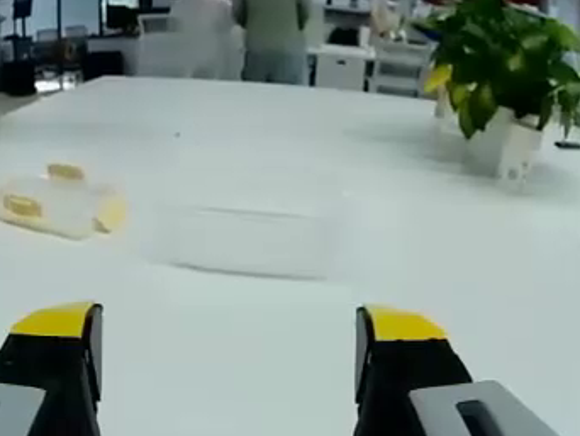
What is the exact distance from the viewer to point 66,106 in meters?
0.76

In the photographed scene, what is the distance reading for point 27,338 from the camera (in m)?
0.07

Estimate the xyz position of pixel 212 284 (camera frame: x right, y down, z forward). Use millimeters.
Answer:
(-66, 59, 308)

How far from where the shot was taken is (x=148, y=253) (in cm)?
32.9

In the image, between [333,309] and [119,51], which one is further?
[119,51]

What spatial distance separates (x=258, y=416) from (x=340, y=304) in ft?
0.41

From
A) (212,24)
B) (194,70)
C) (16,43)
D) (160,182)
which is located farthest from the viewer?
(16,43)

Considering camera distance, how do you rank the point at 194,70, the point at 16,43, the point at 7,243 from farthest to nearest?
the point at 16,43
the point at 194,70
the point at 7,243

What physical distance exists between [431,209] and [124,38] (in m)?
4.92

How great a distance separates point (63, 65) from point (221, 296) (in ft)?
16.45

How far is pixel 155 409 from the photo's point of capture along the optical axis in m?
0.20

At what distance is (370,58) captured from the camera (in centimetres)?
278.7

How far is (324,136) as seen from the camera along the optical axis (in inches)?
27.21

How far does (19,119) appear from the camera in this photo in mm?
630

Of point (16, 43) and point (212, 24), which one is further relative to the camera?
point (16, 43)

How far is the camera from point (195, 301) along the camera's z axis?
28.8 centimetres

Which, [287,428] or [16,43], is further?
[16,43]

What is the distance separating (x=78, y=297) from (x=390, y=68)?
3068 millimetres

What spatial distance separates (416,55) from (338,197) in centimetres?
291.6

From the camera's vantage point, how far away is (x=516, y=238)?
0.41 m

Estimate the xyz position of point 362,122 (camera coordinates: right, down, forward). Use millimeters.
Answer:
(171, -212, 799)

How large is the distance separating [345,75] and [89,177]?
2.76 meters

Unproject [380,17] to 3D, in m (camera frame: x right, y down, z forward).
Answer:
(1.193, -2.315, 3.750)
